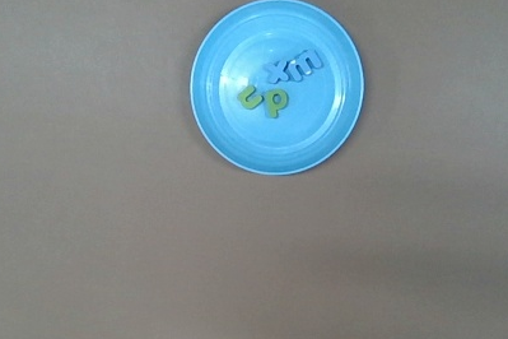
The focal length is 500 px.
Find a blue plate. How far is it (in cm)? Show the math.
Pixel: (276, 80)
Endpoints: (191, 86), (363, 86)
Size in the image = 363 - 191 = 172 px
Actual size ≈ 19.8 cm
Depth = focal length · actual size / size in the image = 500 · 19.8 / 172 = 57.6 cm
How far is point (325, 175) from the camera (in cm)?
60.7
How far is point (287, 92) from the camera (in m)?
0.58
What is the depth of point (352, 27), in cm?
57.4
